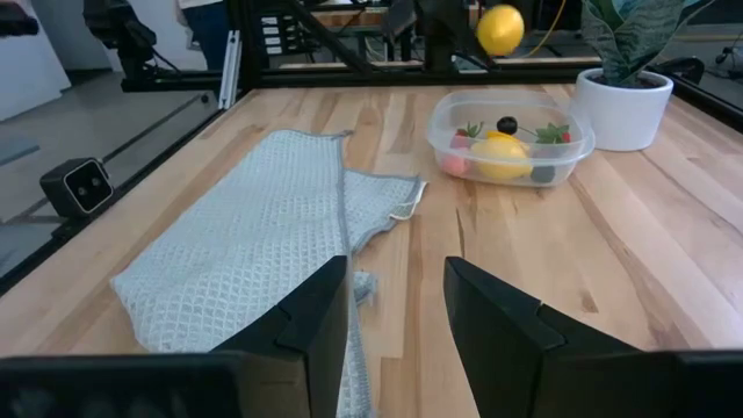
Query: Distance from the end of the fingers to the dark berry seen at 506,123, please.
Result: 41 cm from the fingertips.
